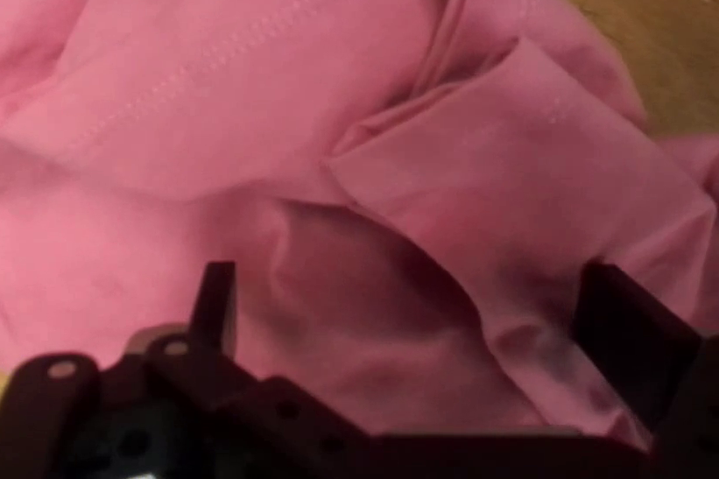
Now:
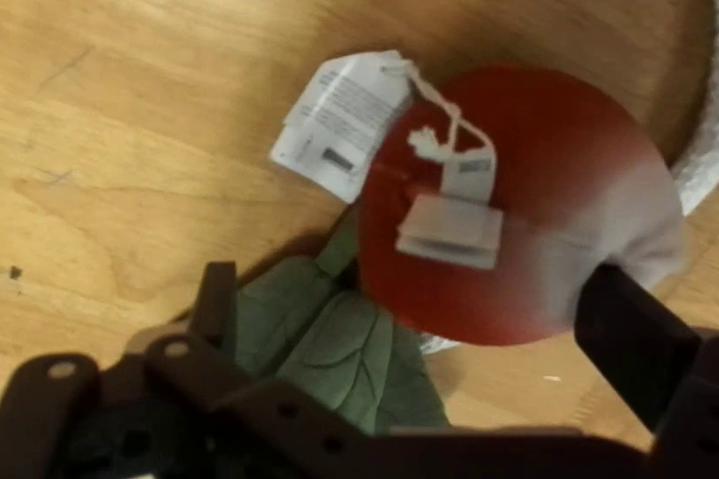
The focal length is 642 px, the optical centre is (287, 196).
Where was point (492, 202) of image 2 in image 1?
out of view
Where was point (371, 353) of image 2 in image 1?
out of view
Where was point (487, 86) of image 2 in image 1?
hidden
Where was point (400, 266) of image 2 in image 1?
out of view
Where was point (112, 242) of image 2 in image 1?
out of view
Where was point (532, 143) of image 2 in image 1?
out of view
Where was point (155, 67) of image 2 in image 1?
hidden
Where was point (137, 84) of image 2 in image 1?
hidden
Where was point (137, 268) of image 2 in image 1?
out of view
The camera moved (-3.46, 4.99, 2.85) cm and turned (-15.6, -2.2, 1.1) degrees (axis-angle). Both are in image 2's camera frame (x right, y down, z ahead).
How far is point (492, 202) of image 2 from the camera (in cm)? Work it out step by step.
In image 1: out of view, so can't triangulate
Depth ≈ 15.5 cm
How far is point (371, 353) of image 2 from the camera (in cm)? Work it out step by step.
In image 1: out of view, so can't triangulate
Depth ≈ 19.4 cm
